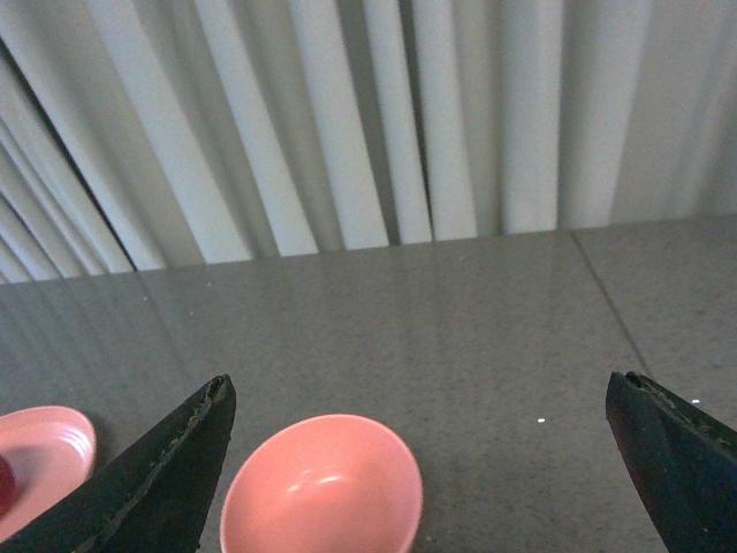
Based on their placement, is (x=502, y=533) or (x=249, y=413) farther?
(x=249, y=413)

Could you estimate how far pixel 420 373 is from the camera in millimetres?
455

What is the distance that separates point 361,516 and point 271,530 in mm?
68

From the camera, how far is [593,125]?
1.842 ft

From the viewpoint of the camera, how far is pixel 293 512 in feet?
1.162

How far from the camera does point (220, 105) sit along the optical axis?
601 millimetres

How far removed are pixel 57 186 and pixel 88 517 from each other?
28.79 inches

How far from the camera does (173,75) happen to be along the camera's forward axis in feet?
1.848

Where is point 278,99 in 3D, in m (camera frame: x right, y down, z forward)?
(-0.117, -0.235, 0.589)

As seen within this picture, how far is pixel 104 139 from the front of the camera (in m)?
0.635

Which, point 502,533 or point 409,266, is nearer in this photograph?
point 502,533

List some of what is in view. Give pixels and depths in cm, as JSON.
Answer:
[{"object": "plate", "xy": [45, 454], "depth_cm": 43.6}, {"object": "bowl", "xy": [323, 485], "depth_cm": 36.7}]

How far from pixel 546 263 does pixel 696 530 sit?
53.4 centimetres

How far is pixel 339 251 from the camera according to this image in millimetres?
687

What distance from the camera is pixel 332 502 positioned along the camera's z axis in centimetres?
35.5

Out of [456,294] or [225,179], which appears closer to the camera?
[456,294]

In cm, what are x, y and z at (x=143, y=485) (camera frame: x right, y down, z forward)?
(-3.3, 3.0, 6.7)

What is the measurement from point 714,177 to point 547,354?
15.50 inches
